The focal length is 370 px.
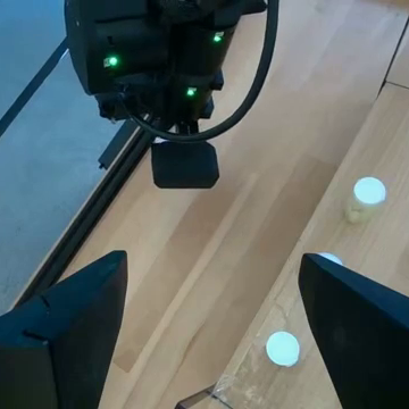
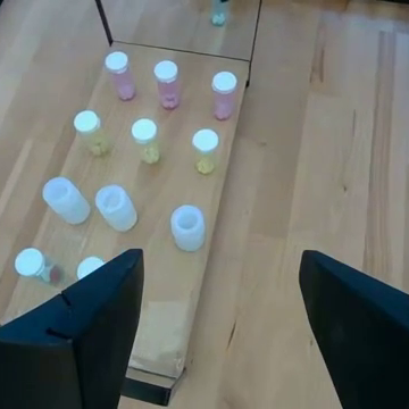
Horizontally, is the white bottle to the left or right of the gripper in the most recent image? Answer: Left.
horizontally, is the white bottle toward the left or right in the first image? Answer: Right.
